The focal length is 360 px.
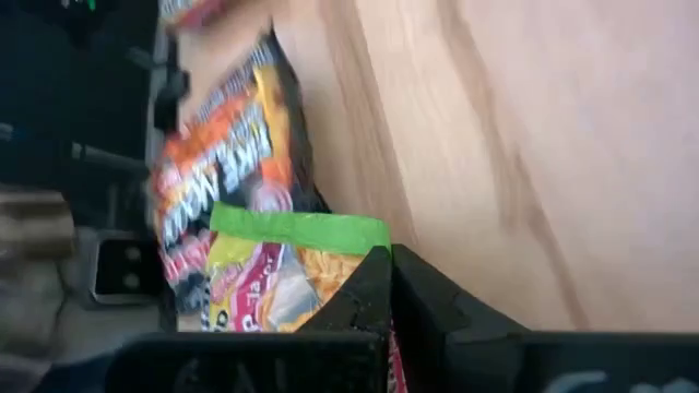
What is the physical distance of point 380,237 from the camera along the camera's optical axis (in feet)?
0.372

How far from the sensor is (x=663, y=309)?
0.098 m

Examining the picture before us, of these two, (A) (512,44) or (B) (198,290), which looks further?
(B) (198,290)

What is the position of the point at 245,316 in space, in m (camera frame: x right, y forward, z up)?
(-0.044, 0.147, -0.049)

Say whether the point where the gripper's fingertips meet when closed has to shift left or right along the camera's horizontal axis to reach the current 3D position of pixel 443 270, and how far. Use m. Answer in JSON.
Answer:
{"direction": "right", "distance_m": 0.026}

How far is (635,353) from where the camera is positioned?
1.35 inches

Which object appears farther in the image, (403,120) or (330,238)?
(403,120)

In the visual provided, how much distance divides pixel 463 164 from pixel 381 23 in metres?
0.094

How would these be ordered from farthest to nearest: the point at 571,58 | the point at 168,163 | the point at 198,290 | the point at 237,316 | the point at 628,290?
the point at 168,163
the point at 198,290
the point at 237,316
the point at 571,58
the point at 628,290

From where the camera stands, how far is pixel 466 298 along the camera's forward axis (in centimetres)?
7.0

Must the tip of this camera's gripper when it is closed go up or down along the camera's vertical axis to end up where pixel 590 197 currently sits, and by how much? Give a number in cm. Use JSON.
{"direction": "up", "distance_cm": 1.9}

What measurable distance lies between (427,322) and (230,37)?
286mm

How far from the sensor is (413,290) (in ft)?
0.247

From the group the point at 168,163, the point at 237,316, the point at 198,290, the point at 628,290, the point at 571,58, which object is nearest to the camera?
the point at 628,290

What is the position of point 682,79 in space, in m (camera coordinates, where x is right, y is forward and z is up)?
(0.100, 0.106, 0.036)

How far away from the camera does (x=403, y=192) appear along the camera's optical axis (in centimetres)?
15.6

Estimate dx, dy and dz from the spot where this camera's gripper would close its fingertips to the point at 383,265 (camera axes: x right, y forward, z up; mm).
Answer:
(-2, -22, 2)

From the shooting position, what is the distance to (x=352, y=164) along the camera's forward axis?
0.178m

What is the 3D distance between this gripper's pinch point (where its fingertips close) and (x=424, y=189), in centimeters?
5.1

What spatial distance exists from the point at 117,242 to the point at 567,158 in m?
0.254

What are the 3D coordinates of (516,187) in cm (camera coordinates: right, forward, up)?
(6.0, 12.8, 0.4)

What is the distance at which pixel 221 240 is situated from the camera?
16.8cm

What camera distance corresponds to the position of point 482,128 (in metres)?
0.141

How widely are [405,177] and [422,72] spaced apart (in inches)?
1.97

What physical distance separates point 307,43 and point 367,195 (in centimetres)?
11.5

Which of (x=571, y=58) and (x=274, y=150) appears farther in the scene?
(x=274, y=150)

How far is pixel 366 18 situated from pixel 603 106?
12.7 centimetres
